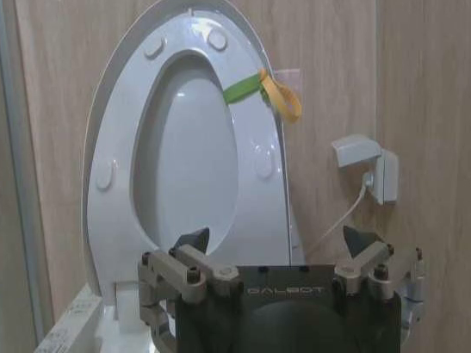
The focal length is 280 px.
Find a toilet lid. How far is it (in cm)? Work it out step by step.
Pixel: (181, 161)
Endpoints: (85, 149), (281, 134)
Size in pixels = √((281 - 85)² + (149 - 134)²) = 197 px
True size ≈ 38.3 cm
Depth = focal length · true size / size in pixels = 280 · 38.3 / 197 = 54.4 cm
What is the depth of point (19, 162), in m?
0.89
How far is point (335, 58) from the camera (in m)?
0.85
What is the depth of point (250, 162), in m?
0.51
